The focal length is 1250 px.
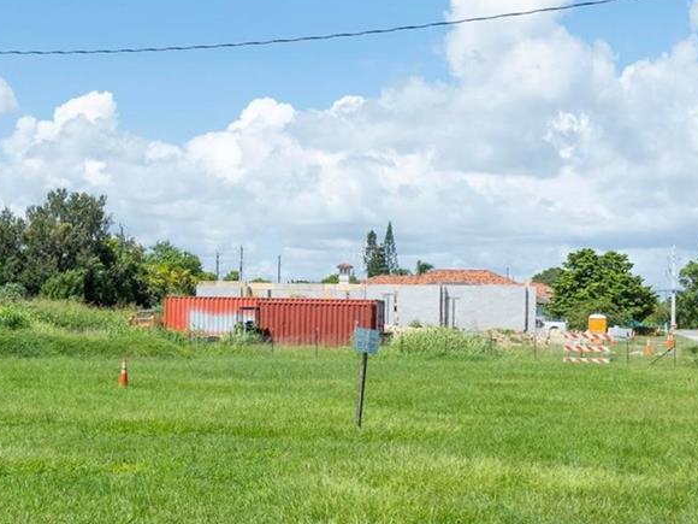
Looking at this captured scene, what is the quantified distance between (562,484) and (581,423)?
916 centimetres

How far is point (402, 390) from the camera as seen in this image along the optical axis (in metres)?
32.3

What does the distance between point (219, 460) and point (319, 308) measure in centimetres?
4559

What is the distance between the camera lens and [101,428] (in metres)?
21.0

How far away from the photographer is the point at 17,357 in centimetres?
4753

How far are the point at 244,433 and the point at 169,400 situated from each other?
6819mm

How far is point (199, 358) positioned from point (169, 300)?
1635 centimetres

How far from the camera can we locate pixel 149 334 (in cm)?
5440

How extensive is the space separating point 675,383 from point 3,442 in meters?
24.5

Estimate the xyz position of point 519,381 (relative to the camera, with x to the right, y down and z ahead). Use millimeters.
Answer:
(5075, 3602, 38166)

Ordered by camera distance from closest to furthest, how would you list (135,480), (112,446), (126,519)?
(126,519), (135,480), (112,446)

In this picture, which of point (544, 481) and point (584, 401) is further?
point (584, 401)

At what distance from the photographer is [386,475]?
15484mm

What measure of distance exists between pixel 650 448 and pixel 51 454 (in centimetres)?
909

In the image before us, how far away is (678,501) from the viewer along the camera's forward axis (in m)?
13.9

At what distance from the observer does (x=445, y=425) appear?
2272 centimetres

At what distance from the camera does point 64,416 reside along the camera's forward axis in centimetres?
2302

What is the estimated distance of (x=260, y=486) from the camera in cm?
1426

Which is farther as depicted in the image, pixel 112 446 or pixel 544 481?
pixel 112 446

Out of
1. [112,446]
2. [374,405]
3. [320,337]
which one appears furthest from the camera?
[320,337]

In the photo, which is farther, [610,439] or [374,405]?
[374,405]

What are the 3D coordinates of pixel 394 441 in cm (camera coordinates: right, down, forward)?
(69, 284, 1980)

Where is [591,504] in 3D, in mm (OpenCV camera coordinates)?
(2560, 2580, 13508)
